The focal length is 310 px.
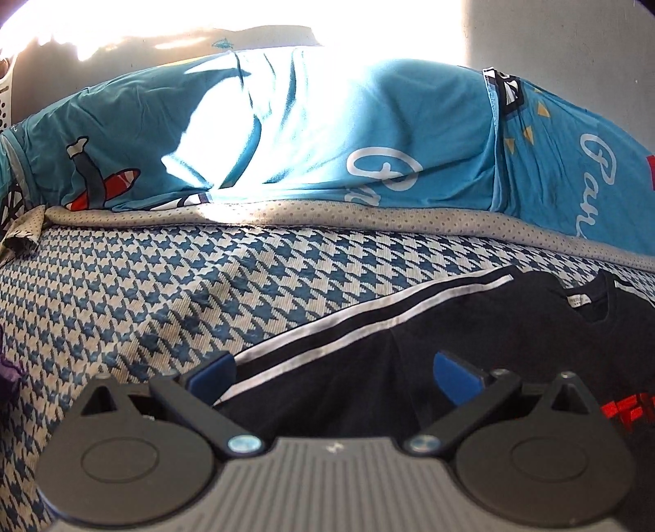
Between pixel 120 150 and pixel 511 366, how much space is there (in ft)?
1.478

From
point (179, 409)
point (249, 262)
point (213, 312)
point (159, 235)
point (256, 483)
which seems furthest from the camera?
point (159, 235)

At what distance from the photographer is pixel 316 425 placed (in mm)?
152

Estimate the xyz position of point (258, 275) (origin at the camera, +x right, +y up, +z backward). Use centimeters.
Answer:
(-6.0, 0.6, -23.7)

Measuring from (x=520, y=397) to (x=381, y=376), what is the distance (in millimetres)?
98

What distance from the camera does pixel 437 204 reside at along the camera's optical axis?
29.6cm

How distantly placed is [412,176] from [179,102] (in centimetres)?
26.7

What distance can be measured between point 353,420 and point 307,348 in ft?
0.178

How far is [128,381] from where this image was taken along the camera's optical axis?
0.160m

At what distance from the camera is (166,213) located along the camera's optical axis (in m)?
0.281

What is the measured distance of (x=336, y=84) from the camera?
256 millimetres

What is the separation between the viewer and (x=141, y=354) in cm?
17.1

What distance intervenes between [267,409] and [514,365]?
0.509ft

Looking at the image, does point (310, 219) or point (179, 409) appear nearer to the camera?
point (179, 409)

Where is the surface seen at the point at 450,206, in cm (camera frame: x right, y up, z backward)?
(12.1, 7.9, -29.7)

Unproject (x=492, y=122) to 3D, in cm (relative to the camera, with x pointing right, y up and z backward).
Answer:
(16.6, 16.7, -25.7)

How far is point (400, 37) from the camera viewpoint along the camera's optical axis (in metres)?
0.278

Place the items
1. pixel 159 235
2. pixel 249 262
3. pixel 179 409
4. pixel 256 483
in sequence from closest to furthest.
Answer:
pixel 256 483 < pixel 179 409 < pixel 249 262 < pixel 159 235

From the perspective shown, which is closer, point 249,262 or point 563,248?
point 249,262

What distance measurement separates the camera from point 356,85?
256 mm

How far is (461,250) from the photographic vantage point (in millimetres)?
274

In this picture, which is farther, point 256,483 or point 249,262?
point 249,262

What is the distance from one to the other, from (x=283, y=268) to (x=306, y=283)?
26mm
